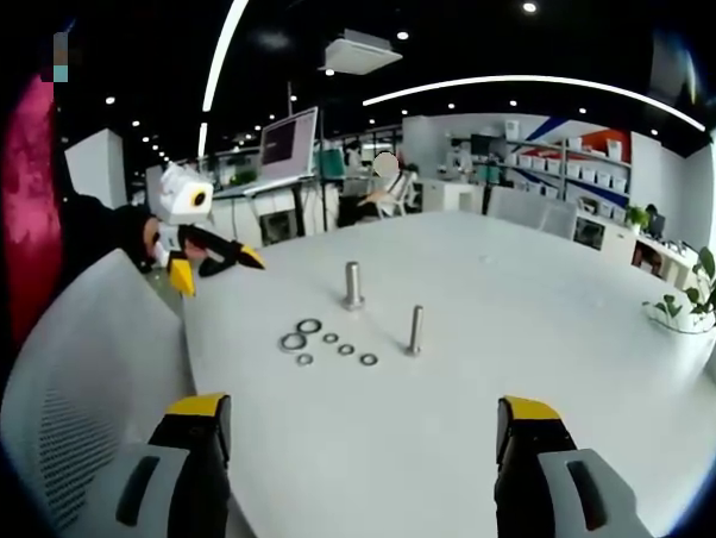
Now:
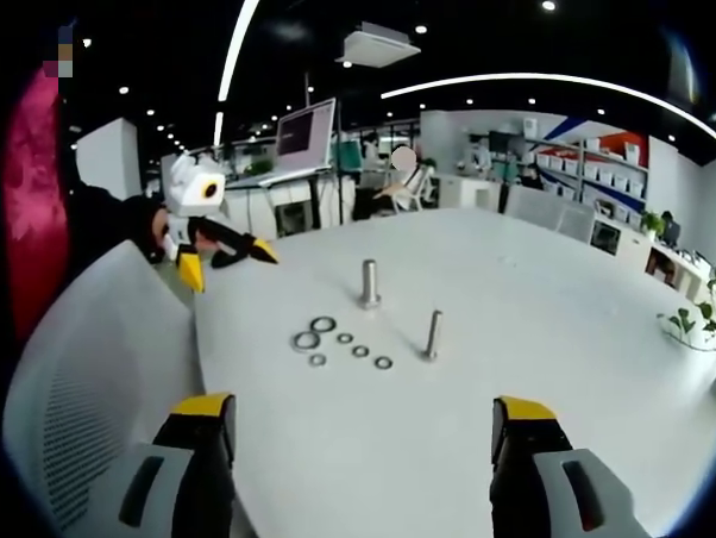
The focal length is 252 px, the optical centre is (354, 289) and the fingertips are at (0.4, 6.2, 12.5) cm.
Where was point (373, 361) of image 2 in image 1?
[358, 359]
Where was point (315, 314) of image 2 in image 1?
[301, 317]
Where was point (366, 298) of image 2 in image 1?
[350, 299]
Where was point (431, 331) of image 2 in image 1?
[413, 326]
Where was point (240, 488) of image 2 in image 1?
[236, 488]
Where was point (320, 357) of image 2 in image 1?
[307, 357]
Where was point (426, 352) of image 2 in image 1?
[410, 348]
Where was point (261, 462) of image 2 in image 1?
[254, 462]
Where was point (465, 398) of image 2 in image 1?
[451, 391]
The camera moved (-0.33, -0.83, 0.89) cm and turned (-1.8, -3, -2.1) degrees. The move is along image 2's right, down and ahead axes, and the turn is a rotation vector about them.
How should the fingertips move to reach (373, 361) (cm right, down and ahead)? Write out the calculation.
Match in image 1: (358, 359)
Lens distortion: small
Corrected for the turn = (358, 359) rotated by (1.8, 3, 2.1) degrees = (369, 351)
Disparity in y = 351 - 361 = -10 px
Pixels from centre = 351 - 289 = 62 px
Depth = (focal length * move down - pixels from centre * move ahead) / disparity = (252 * (-0.83) - 62 * 0.89) / (-10) = (-209.16 - 55.18) / (-10) = -264.34 / (-10) = 26.4 cm
Right of the camera: about 2.1 cm
Down from the camera: about 7.8 cm
Offset = (right, down, depth) - fingertips = (2.1, 7.8, 26.4) - (0.4, 6.2, 12.5) = (1.7, 1.6, 13.9) cm
Between the fingers? no
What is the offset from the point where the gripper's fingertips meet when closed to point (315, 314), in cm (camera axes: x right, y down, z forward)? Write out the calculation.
Match in image 1: (301, 317)
Lens distortion: small
Corrected for the turn = (301, 317) rotated by (1.8, 3, 2.1) degrees = (314, 307)
Disparity in y = 307 - 314 = -7 px, too small to triangulate
Depth: about 34.1 cm
Right of the camera = (x - centre x) * depth / focal length = (315 - 354) * 34.1 / 252 = -5.3 cm
Down from the camera = (y - centre y) * depth / focal length = (314 - 289) * 34.1 / 252 = 3.4 cm
Offset = (right, down, depth) - fingertips = (-5.3, 3.4, 34.1) - (0.4, 6.2, 12.5) = (-5.7, -2.8, 21.6) cm
Between the fingers? no
